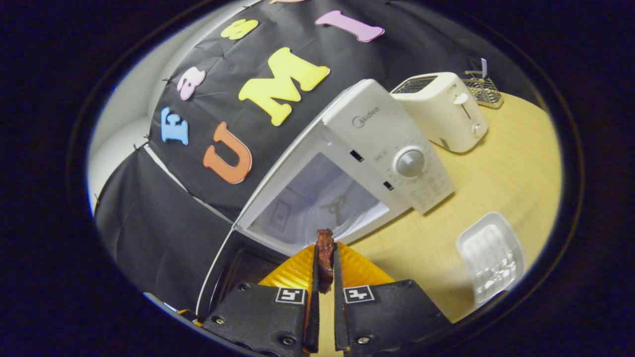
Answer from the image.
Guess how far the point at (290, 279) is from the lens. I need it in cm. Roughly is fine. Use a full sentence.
Measured from the camera, the point at (290, 279) is 8 cm away.
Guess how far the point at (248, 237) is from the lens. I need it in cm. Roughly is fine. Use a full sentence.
Measured from the camera, the point at (248, 237) is 30 cm away.
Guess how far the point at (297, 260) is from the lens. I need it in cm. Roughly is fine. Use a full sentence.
Measured from the camera, the point at (297, 260) is 11 cm away.
